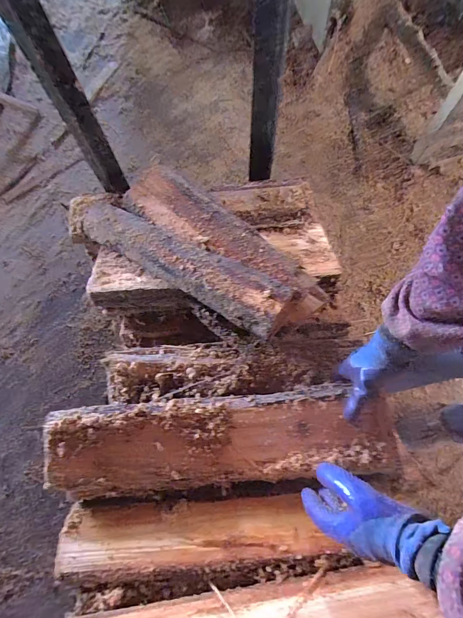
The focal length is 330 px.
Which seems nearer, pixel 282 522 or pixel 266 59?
pixel 282 522

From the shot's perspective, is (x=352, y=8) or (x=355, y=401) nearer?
(x=355, y=401)

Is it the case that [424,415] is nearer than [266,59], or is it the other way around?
[266,59]

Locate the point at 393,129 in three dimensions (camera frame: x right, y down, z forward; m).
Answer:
(0.720, -0.797, 1.471)

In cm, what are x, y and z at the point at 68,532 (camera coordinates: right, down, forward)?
(-23.8, 32.7, 48.4)

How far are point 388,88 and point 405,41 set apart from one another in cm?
26.4

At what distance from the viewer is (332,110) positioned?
149.1 centimetres

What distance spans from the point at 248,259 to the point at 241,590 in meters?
0.501

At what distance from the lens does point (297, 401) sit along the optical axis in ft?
1.630

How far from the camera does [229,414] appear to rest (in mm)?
492

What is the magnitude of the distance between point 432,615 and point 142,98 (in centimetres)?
180.5

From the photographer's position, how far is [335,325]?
0.700 m

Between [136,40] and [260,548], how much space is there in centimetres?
203.1

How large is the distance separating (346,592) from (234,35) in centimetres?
222.4

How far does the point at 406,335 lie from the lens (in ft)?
1.340

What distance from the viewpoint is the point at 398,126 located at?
147.5 centimetres

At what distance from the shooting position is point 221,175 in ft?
4.416

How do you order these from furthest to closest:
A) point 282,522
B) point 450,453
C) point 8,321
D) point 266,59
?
point 8,321 → point 450,453 → point 266,59 → point 282,522

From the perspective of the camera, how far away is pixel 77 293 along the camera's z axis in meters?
1.172

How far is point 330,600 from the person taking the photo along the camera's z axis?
1.392ft

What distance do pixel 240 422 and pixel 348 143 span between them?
1.373 metres

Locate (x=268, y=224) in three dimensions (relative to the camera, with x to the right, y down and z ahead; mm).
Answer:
(86, -195, 768)

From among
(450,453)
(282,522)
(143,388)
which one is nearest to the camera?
(282,522)
